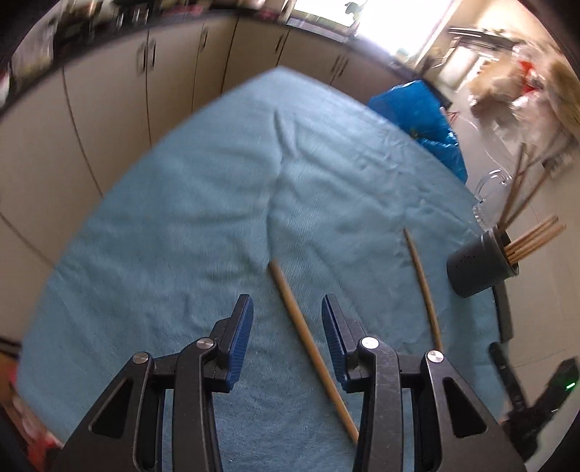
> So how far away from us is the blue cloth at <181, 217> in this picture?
0.171 m
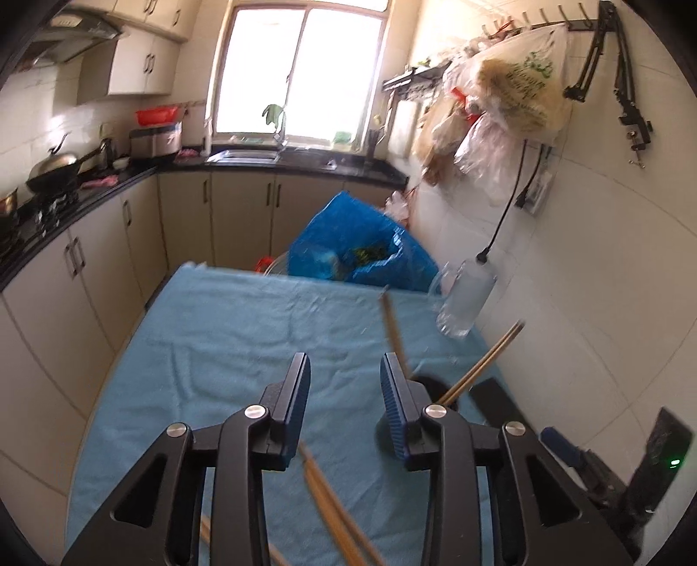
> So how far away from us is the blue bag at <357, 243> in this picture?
0.846 m
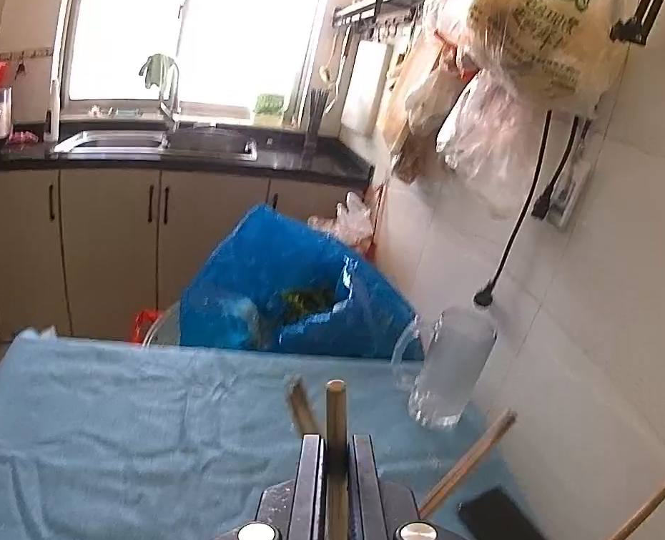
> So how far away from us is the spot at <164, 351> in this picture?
0.594 m
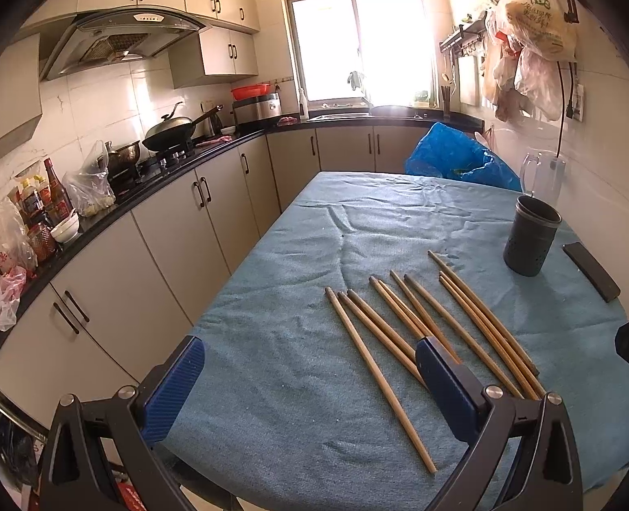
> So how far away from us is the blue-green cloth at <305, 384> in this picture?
0.207 m
